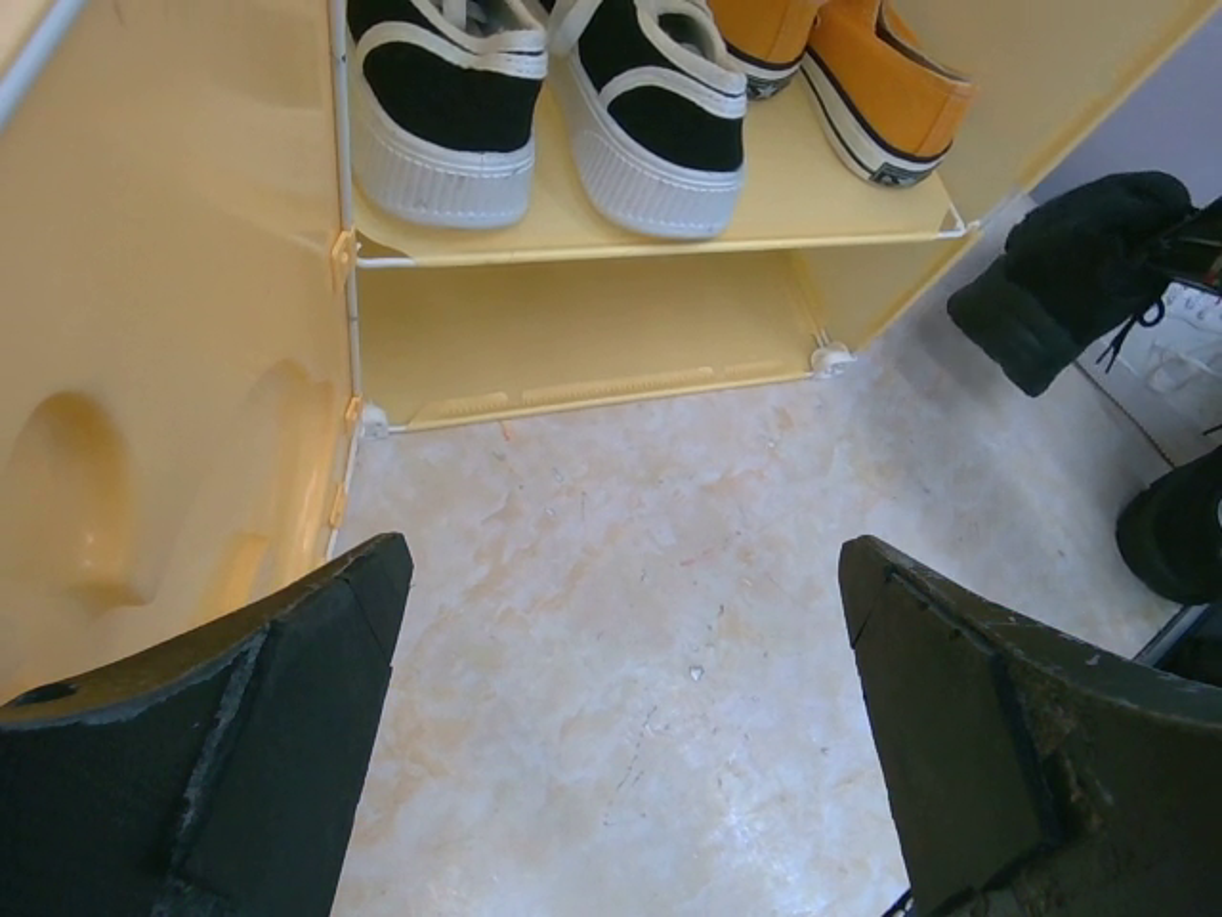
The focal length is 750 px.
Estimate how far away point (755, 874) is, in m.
0.401
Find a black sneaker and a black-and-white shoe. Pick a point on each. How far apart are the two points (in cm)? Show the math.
Black sneaker: pixel (1072, 277), depth ≈ 48.4 cm
Black-and-white shoe: pixel (652, 86), depth ≈ 31.0 cm
Offset in the image plane ≈ 28.5 cm
Depth offset = 48.4 - 31.0 = 17.4 cm
Distance = sqrt(offset in the image plane^2 + depth offset^2) = sqrt(28.5^2 + 17.4^2) = 33.4 cm
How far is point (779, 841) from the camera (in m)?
0.412
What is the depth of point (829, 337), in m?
0.570
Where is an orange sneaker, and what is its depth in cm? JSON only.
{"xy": [892, 106], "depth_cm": 39.8}
